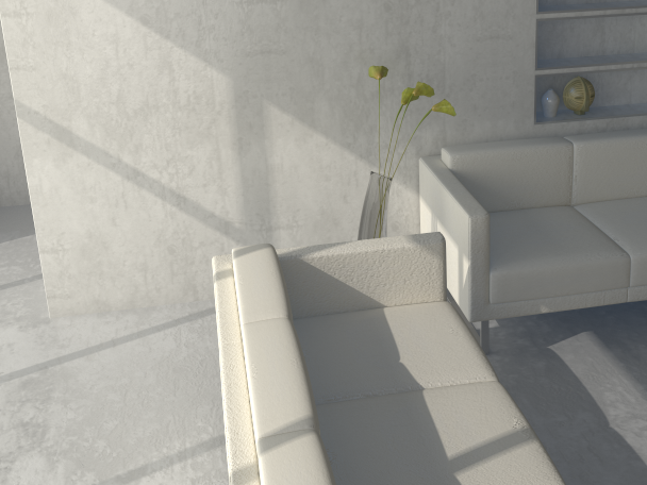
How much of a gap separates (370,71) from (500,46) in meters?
0.64

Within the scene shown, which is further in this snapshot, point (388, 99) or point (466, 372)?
point (388, 99)

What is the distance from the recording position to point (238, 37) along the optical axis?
3917 millimetres

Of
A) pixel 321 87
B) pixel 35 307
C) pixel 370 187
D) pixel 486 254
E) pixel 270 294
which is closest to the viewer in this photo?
pixel 270 294

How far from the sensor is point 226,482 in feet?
10.0

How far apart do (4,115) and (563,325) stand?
343 centimetres

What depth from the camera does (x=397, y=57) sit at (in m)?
4.04

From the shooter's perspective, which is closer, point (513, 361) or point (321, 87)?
point (513, 361)

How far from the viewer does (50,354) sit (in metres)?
3.93

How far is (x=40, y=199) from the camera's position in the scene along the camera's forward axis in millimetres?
4053

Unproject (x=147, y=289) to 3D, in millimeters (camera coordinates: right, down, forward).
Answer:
(-771, 206, 4266)

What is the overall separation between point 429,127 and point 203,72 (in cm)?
101

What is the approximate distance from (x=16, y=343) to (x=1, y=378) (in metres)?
0.29

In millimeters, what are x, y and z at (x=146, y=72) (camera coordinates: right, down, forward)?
(-724, -698, 3920)

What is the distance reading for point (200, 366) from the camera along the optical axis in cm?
376

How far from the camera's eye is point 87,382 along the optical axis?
3703 mm

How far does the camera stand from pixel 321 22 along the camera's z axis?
3.94m

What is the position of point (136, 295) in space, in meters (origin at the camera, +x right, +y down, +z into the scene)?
(-0.82, 0.23, 4.27)

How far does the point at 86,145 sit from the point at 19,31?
52 centimetres

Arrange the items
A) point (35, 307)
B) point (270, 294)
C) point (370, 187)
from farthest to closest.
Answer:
point (35, 307), point (370, 187), point (270, 294)

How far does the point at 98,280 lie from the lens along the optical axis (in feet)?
13.8

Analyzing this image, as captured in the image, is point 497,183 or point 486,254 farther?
point 497,183

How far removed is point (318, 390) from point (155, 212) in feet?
5.33
